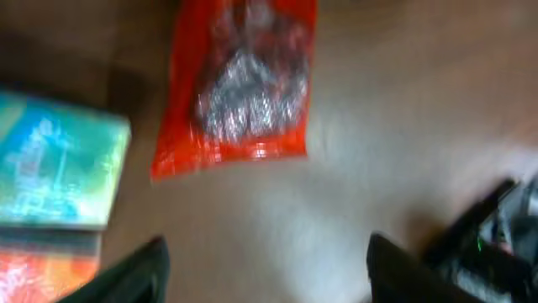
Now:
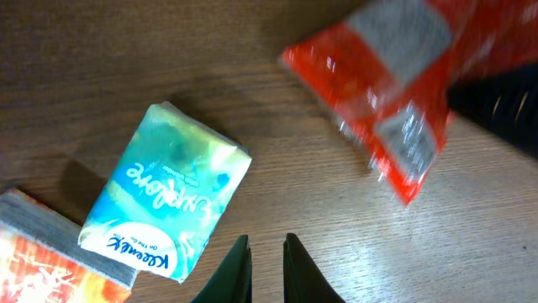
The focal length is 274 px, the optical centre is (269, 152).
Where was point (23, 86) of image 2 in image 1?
out of view
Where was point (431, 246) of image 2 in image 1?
[342, 136]
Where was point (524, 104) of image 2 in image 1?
moved
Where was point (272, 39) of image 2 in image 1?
out of view
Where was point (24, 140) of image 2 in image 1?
out of view
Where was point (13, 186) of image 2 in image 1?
out of view
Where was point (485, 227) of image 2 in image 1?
[376, 112]
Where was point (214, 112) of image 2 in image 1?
[130, 62]
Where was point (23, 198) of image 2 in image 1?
out of view
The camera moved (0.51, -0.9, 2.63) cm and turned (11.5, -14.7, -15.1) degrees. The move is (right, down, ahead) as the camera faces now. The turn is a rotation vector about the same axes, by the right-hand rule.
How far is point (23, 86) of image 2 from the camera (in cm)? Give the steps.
In image 1: out of view, so can't triangulate
Depth ≈ 12.8 cm
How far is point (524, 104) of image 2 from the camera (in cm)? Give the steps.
In image 1: it moved, so can't triangulate
Depth ≈ 12.7 cm
